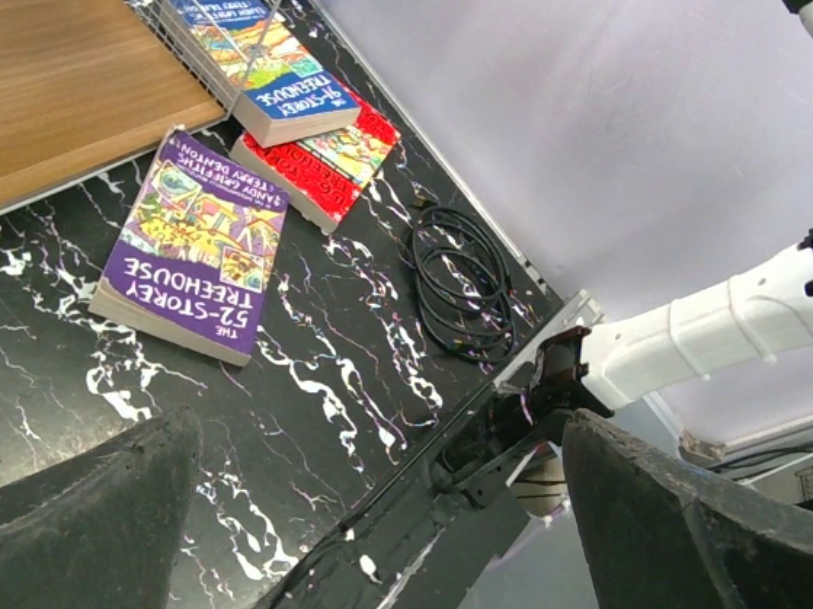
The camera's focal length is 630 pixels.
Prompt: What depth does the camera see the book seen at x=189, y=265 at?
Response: 53.1 cm

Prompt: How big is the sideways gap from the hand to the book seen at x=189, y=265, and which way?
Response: left by 16.7 cm

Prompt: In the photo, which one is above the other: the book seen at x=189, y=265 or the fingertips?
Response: the book seen at x=189, y=265

